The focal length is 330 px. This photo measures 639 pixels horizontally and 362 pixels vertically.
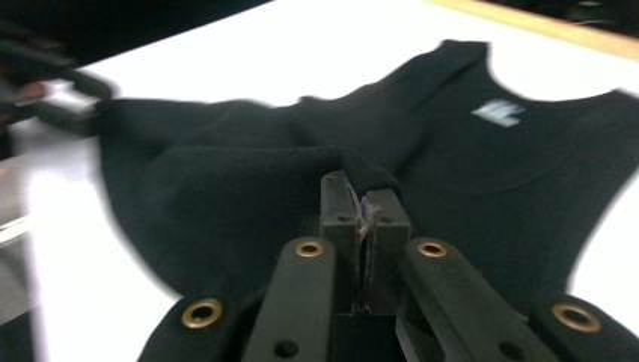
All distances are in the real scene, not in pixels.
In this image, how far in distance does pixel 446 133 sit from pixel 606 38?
11.41 inches

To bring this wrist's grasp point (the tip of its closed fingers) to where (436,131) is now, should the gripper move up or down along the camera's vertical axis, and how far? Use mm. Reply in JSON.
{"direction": "up", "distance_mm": 46}

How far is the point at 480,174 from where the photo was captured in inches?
9.09

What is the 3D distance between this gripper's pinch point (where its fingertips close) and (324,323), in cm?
6.3

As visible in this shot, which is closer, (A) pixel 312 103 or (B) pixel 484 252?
(B) pixel 484 252

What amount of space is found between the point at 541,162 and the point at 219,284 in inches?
9.15

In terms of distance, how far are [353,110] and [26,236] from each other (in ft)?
0.90

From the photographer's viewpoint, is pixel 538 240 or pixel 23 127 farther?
pixel 23 127

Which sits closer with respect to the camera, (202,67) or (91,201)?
(91,201)

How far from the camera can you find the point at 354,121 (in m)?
0.28

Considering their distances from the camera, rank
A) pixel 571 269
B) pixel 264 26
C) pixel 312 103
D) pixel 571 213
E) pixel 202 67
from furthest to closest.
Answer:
pixel 264 26, pixel 202 67, pixel 312 103, pixel 571 213, pixel 571 269

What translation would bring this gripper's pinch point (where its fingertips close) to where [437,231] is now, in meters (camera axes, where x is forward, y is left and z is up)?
(0.091, -0.065, -0.025)

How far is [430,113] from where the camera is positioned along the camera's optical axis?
0.28 meters

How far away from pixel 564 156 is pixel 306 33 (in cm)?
32.1

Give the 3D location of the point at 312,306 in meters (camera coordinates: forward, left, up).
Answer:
(0.056, 0.001, -0.021)

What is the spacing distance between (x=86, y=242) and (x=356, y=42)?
0.34 metres

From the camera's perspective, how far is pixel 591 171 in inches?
8.68

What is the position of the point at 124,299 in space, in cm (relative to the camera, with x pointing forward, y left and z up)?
(19.8, 11.8, -7.2)

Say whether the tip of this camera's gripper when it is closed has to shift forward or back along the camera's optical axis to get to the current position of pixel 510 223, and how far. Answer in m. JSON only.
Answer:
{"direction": "forward", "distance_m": 0.090}

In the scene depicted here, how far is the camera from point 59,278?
214 millimetres

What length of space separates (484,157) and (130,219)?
0.866 feet

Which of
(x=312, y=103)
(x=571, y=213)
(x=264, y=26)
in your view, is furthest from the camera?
(x=264, y=26)

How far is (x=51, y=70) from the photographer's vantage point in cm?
27.9

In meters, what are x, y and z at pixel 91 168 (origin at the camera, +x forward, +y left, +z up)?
(0.286, 0.200, 0.011)

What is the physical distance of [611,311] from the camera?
0.540ft

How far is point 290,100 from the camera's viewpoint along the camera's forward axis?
32.2 cm

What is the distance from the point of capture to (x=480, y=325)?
0.168 feet
